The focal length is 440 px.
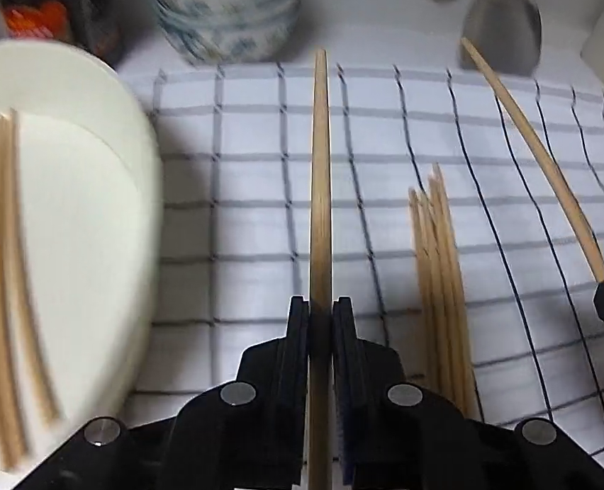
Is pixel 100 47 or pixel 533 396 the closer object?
pixel 533 396

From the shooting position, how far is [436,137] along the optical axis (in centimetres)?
32.3

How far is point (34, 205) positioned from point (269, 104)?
0.179m

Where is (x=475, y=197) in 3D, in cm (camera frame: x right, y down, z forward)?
(12.7, -3.3, 30.1)

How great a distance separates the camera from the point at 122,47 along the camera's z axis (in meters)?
0.338

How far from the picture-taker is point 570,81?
0.426 metres

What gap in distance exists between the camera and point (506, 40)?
33.4cm

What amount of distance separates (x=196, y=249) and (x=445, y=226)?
0.161 metres

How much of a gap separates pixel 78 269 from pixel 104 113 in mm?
94

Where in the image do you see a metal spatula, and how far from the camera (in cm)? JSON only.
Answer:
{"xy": [505, 25], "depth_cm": 32.7}

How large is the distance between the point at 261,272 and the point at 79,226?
10.9 centimetres

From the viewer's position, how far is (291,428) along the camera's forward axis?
0.074 meters

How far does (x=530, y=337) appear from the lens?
0.809ft

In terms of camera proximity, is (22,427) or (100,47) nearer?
(22,427)

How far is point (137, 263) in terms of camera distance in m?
0.155

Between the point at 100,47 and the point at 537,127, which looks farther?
the point at 537,127

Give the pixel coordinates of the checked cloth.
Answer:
(533,167)

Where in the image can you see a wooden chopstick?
[320, 181]

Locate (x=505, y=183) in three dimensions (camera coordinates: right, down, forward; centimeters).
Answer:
(15.8, -4.6, 31.1)

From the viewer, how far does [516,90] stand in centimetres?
34.2

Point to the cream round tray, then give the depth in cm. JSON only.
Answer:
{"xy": [122, 124], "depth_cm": 22.1}
